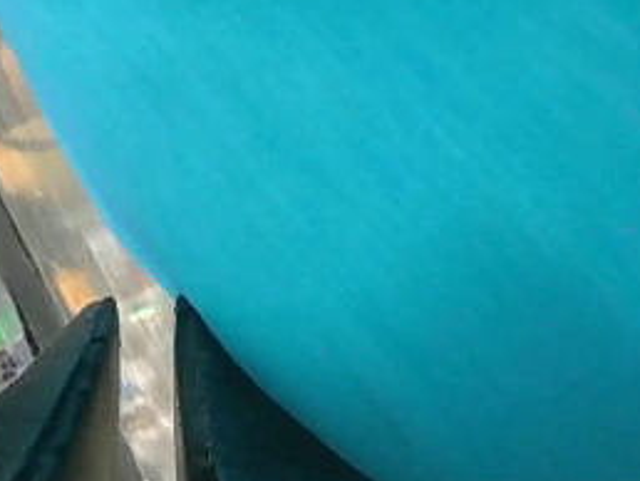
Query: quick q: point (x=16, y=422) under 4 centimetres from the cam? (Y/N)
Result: N
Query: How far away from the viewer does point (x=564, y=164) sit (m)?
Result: 0.059
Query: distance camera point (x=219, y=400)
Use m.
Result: 0.102
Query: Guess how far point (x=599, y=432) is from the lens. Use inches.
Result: 2.7
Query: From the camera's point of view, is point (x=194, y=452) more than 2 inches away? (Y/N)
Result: Y
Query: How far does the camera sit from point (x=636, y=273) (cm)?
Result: 5.7
